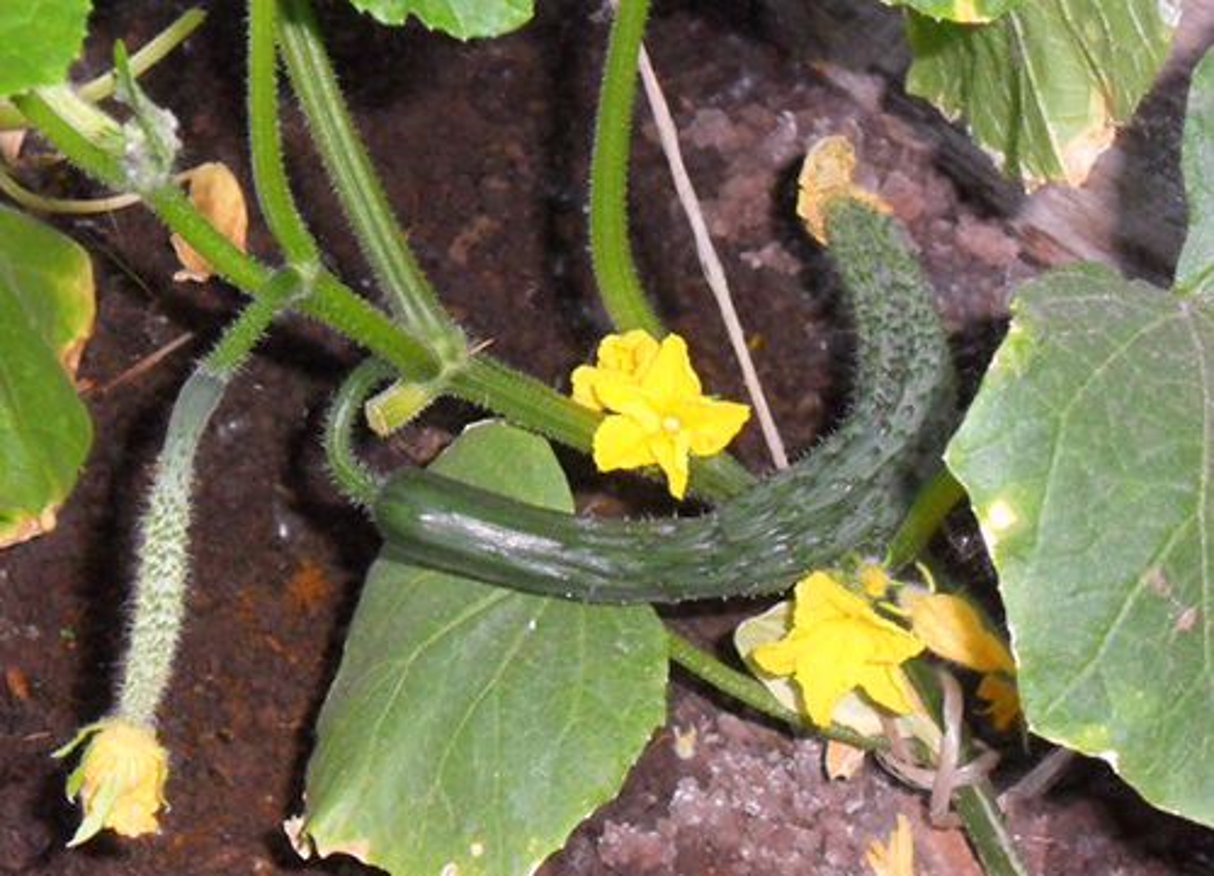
**In the real world, how wide is the green leaf at x=479, y=702?
(a) 8.8 centimeters
(b) 4.4 centimeters
(c) 2.2 centimeters**
(a) 8.8 centimeters

**Looking at this photo, what's the depth of the green leaf at x=479, y=702?
(a) 75.4 centimeters
(b) 165.7 centimeters
(c) 34.3 centimeters
(d) 364.3 centimeters**
(a) 75.4 centimeters

**Now find how far the green leaf at x=479, y=702 is from the dark green cucumber at x=758, y=515.
(a) 20.5 centimeters
(b) 9.8 centimeters
(c) 14.1 centimeters
(d) 29.7 centimeters**
(b) 9.8 centimeters

